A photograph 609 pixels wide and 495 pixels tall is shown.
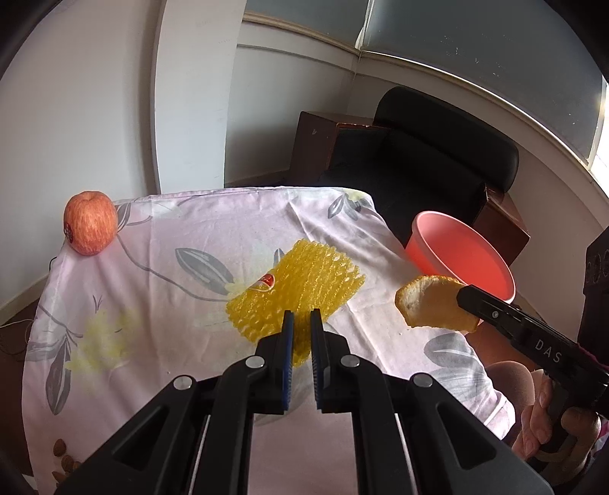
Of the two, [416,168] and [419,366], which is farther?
[416,168]

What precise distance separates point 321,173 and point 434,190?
550 mm

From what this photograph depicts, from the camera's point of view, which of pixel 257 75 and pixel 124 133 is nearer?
pixel 124 133

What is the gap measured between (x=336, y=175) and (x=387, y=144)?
0.445 meters

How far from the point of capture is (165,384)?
146mm

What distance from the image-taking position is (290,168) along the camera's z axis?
3.107 ft

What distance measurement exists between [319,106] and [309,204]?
124.2cm

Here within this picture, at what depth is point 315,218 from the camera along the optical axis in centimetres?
34.8

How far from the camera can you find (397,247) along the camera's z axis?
0.329 meters

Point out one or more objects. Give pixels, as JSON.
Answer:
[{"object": "yellow foam fruit net", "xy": [297, 289]}, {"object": "apple", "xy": [91, 222]}]

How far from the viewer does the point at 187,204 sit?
0.307 metres

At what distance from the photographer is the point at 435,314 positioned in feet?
0.523

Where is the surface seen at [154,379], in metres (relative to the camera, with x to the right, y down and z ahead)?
(-0.122, 0.100, 0.146)

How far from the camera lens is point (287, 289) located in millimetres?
139

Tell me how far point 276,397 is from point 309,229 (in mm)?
274

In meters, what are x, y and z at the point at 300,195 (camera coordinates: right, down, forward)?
(-0.004, -0.099, 0.361)

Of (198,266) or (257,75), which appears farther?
(257,75)

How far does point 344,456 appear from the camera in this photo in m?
0.132
